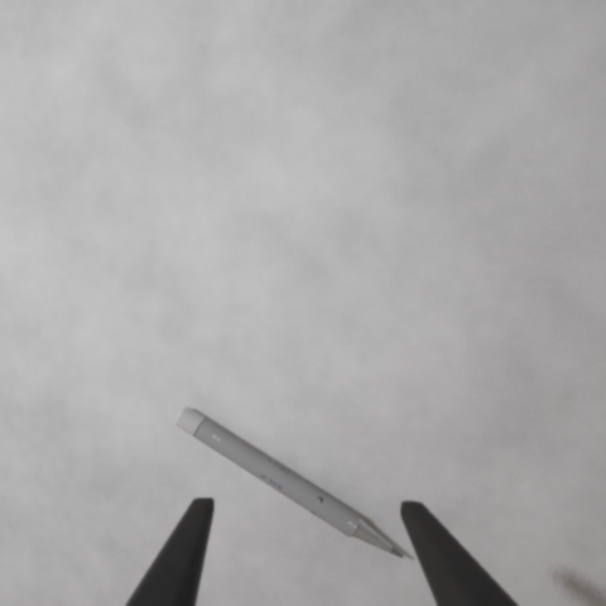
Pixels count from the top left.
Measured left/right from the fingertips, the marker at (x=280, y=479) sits 5 millimetres to the left.
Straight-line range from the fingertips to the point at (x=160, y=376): 151 millimetres.
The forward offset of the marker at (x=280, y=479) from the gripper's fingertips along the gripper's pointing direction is 104 millimetres.
